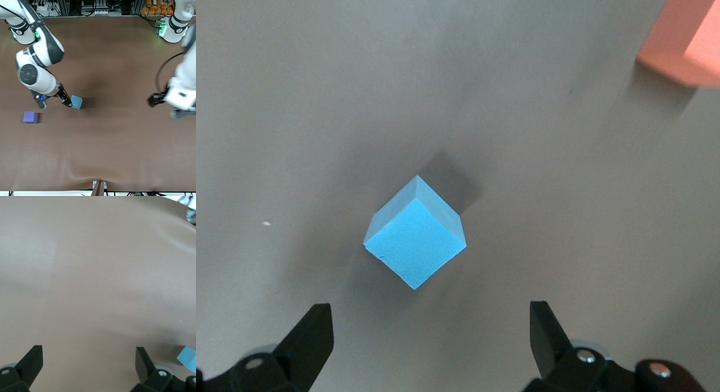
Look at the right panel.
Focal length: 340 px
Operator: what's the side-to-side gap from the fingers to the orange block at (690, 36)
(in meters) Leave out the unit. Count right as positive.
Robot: 0.181
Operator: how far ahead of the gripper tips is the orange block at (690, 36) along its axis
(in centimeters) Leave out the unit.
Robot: 9.1
